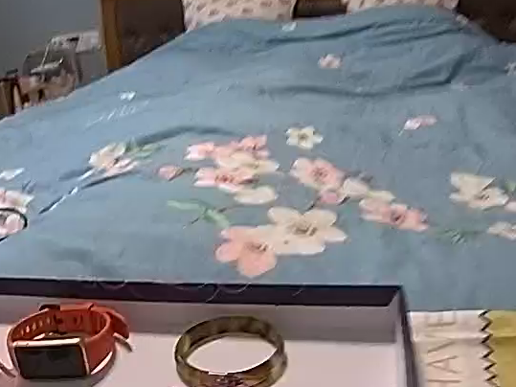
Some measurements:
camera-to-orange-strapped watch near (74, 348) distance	0.33 meters
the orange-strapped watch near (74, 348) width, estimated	0.06 meters
